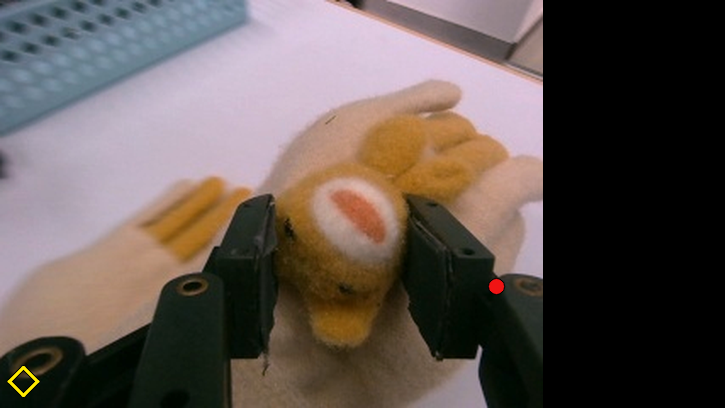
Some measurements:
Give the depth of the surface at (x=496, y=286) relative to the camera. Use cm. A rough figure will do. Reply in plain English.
Depth: 7 centimeters.
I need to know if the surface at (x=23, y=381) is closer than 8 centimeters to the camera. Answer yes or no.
yes
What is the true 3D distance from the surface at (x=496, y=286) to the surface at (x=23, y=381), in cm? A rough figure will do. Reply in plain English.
Looks like 8 centimeters.
